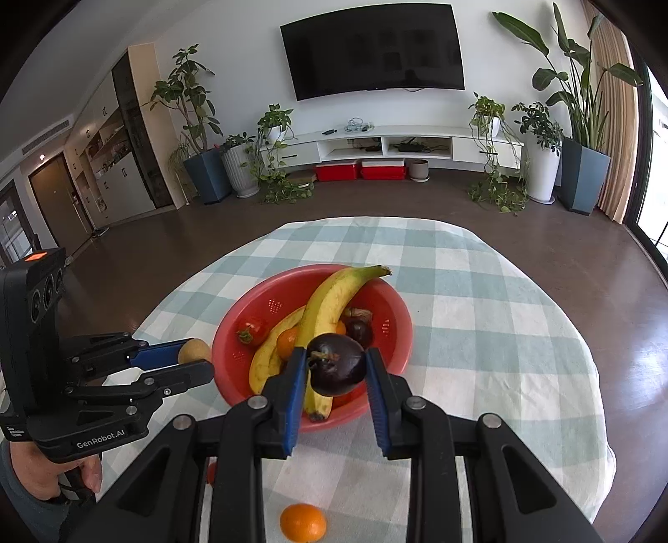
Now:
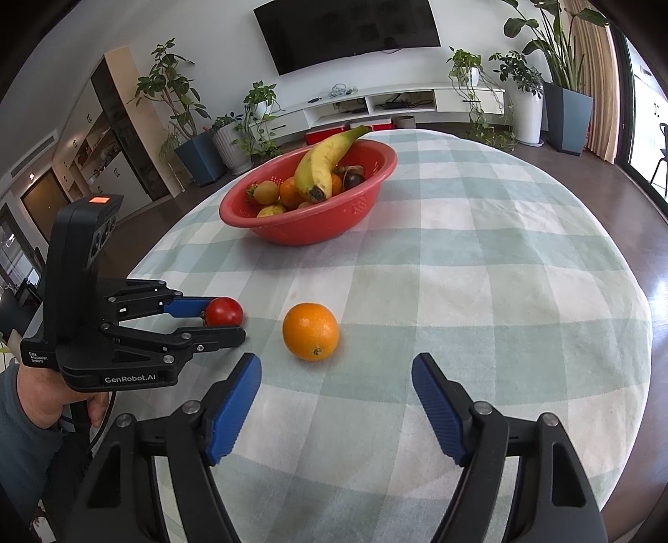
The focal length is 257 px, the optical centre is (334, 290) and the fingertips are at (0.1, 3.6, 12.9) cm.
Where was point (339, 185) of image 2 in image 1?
[343, 333]
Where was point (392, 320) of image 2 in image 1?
[373, 514]
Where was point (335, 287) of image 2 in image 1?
[326, 474]
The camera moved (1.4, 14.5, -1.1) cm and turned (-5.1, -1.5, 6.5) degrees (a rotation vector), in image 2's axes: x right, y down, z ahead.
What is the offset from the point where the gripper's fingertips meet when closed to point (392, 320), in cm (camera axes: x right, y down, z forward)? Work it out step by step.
Match in image 1: (373, 514)
Lens distortion: too large to triangulate
Depth ~ 17.1 cm
Right of the camera = (x - centre x) * depth / focal length = (392 - 334) * 17.1 / 257 = 3.9 cm
Down from the camera = (y - centre y) * depth / focal length = (320 - 290) * 17.1 / 257 = 2.0 cm
From the fingertips = (right, down, depth) - fingertips = (3.9, 2.0, 17.1) - (0.1, 3.6, 12.9) = (3.8, -1.6, 4.2) cm
Would closing now pinch that exact spot? no
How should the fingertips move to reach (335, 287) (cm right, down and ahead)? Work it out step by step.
Match in image 1: (326, 474)
Lens distortion: too large to triangulate
Depth ~ 20.4 cm
Right of the camera = (x - centre x) * depth / focal length = (335 - 334) * 20.4 / 257 = 0.1 cm
Down from the camera = (y - centre y) * depth / focal length = (287 - 290) * 20.4 / 257 = -0.2 cm
From the fingertips = (right, down, depth) - fingertips = (0.1, -0.2, 20.4) - (0.1, 3.6, 12.9) = (0.0, -3.8, 7.5) cm
Would closing now pinch that exact spot? no
